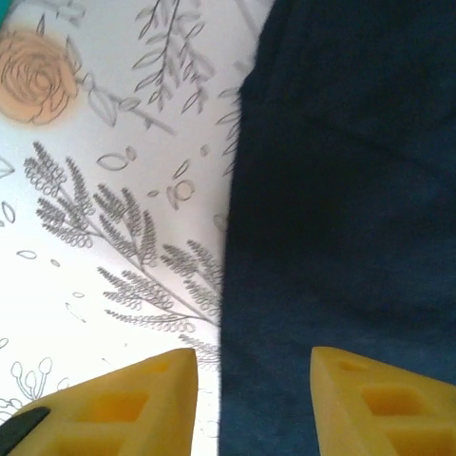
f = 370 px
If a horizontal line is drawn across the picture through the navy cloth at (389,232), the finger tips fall below it.
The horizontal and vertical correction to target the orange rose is 68 mm to the left and 65 mm up.
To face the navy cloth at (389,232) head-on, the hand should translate 46 mm to the right and 16 mm up.
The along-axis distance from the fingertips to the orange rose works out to 49 mm.
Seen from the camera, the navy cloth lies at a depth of 124 mm.
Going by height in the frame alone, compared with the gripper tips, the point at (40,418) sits lower.
